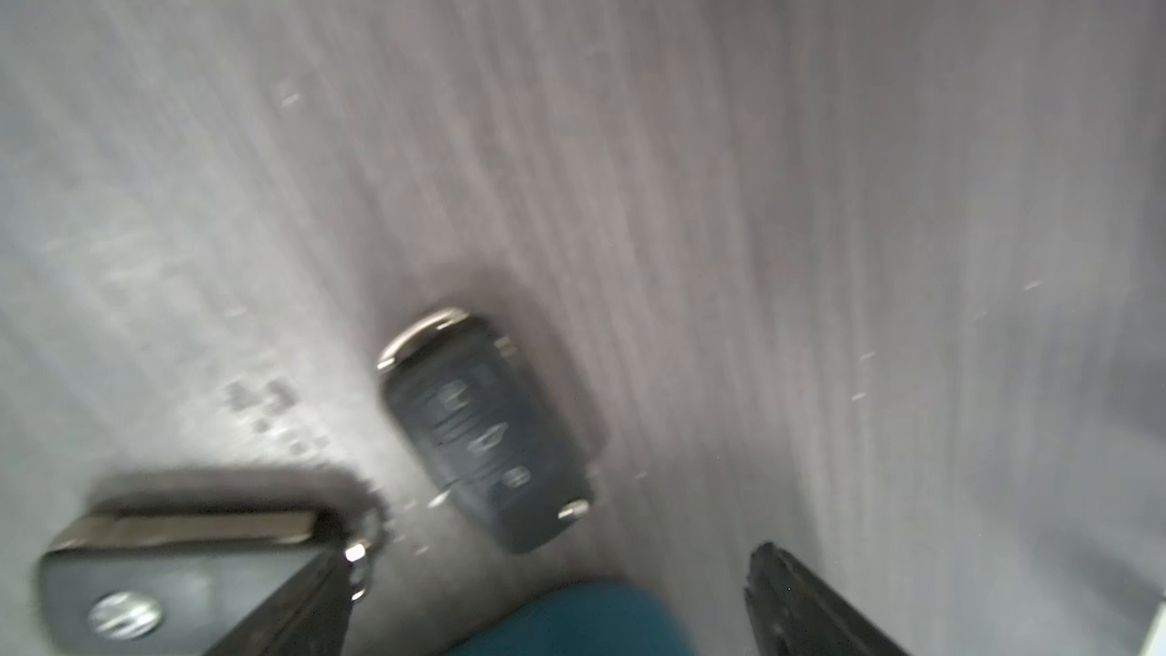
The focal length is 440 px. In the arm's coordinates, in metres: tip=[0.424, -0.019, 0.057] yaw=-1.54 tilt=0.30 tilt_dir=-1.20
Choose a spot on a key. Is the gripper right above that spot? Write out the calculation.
Key: pixel (488, 426)
Spot straight below the gripper: (516, 498)
Offset right in the picture: about -0.006 m
Offset up in the picture: about 0.021 m
Picture right, in the arm's axes = (cos(yaw), sin(yaw)) = (cos(-1.54), sin(-1.54)) = (0.031, -1.000)
Picture up, in the arm's axes = (-sin(yaw), cos(yaw)) = (1.000, 0.031)
Move = offset right * picture right + offset up * picture up = -0.006 * (0.031, -1.000) + 0.021 * (1.000, 0.031) = (0.021, 0.007) m
Goal = tip + move = (0.424, -0.019) + (0.021, 0.007) = (0.445, -0.012) m
Length of the move = sqrt(0.021^2 + 0.007^2) = 0.022 m
Lined up (within 0.02 m)? 0.022 >= 0.02, so no
